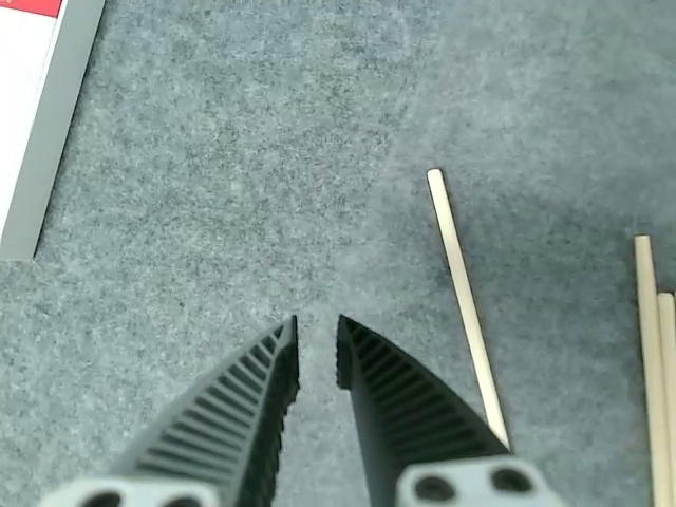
### the depth at the spot at pixel (20,148) in centimetres?
The spot at pixel (20,148) sits about 20.9 cm away.

### I need to know: is the spot at pixel (641,18) nearer the camera than the spot at pixel (115,50) is? Reply YES or NO.
YES.

### Give me the range from the camera to the spot at pixel (237,329). I need it in centimetres.
The spot at pixel (237,329) sits about 21.2 cm away.

### Give the depth of the spot at pixel (473,22) relative to the camera. I need it in centimetres.
It's about 19.7 cm away.

### Give me the direct distance from the spot at pixel (586,58) to the spot at pixel (473,22). I need it in centimetres.
About 4.7 cm apart.

### What's the depth to the spot at pixel (586,58) in centimetres?
It's roughly 18.9 cm from the lens.

### What's the z-distance of the spot at pixel (179,476) from the camera in centimetres?
It's 7.8 cm away.

### need distance the spot at pixel (179,476) to the spot at pixel (20,148)
I need it in centimetres.
They're about 19.2 cm apart.

